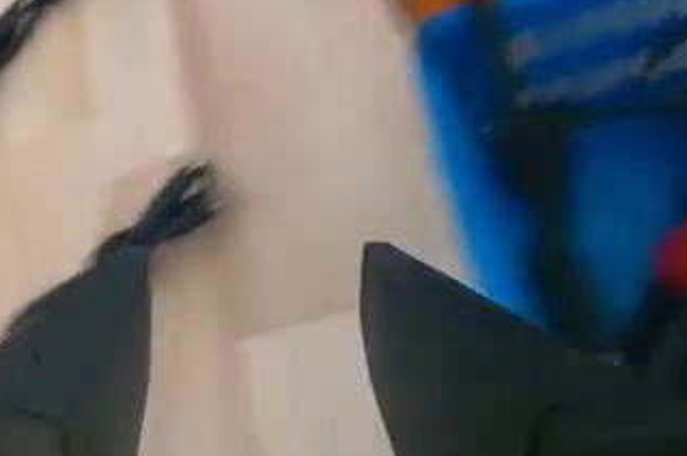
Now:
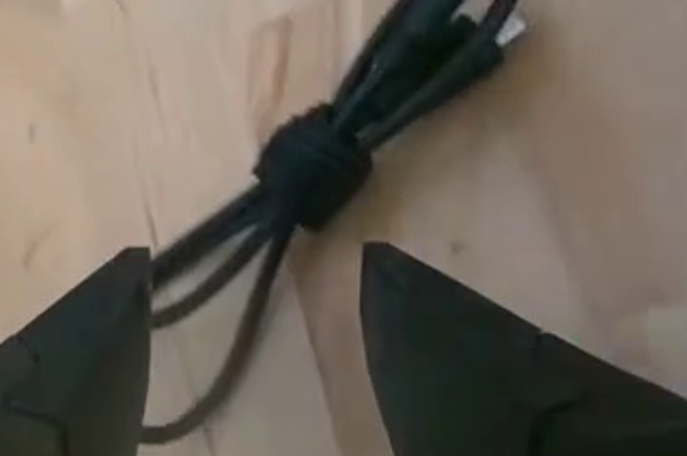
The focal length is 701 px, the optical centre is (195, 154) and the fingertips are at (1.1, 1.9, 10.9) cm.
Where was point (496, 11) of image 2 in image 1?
[206, 195]
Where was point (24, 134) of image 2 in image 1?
out of view
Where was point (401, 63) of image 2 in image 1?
[162, 211]
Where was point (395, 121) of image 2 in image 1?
[155, 241]
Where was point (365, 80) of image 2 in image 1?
[147, 218]
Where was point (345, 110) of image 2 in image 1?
[136, 232]
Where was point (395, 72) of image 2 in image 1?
[159, 215]
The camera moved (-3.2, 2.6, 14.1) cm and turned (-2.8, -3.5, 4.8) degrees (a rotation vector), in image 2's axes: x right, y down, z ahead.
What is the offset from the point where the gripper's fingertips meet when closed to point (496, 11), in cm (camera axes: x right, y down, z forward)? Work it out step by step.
Same point in image 1: (206, 195)
Lens distortion: small
Without the rotation = (206, 195) rotated by (2.8, 3.5, -4.8) degrees = (251, 158)
Shift in x = 251 - 496 = -245 px
Pixels from centre = 251 - 195 = 56 px
Depth = (focal length * move right - pixels from centre * move ahead) / shift = (701 * (-3.2) - 56 * 14.1) / (-245) = (-2243.2 - 789.6) / (-245) = -3032.8 / (-245) = 12.4 cm
Right of the camera = (x - centre x) * depth / focal length = (496 - 195) * 12.4 / 701 = 5.3 cm
Down from the camera = (y - centre y) * depth / focal length = (11 - 154) * 12.4 / 701 = -2.5 cm
Offset = (right, down, depth) - fingertips = (5.3, -2.5, 12.4) - (1.1, 1.9, 10.9) = (4.2, -4.4, 1.5) cm
Between the fingers? no
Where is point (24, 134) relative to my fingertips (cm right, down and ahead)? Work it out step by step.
Same point in image 1: out of view, so can't triangulate
Depth ~ 18.8 cm
Right of the camera = (x - centre x) * depth / focal length = (24 - 195) * 18.8 / 701 = -4.6 cm
Down from the camera = (y - centre y) * depth / focal length = (134 - 154) * 18.8 / 701 = -0.5 cm
Offset = (right, down, depth) - fingertips = (-4.6, -0.5, 18.8) - (1.1, 1.9, 10.9) = (-5.7, -2.4, 7.9) cm
Between the fingers? no
